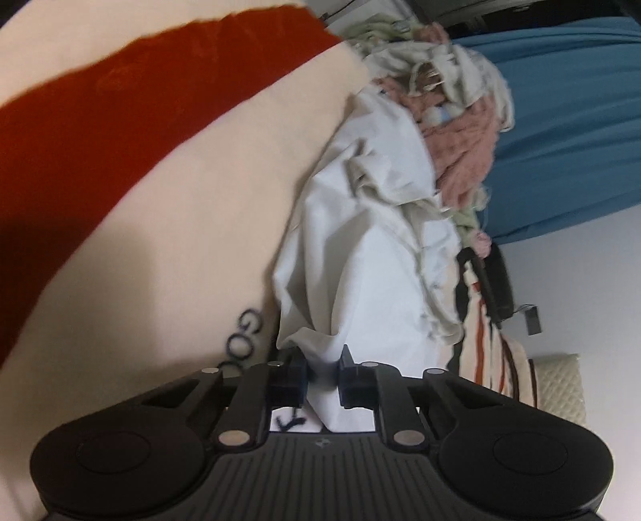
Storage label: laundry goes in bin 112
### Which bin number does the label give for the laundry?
112

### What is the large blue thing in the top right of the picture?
Blue fabric

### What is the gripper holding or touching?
A white cloth

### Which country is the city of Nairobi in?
Kenya

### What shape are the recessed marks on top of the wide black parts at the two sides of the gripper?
They are round.

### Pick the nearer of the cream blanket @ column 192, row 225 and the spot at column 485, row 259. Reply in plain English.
In this photo, of the cream blanket @ column 192, row 225 and the spot at column 485, row 259, the one closer to the camera is the cream blanket @ column 192, row 225.

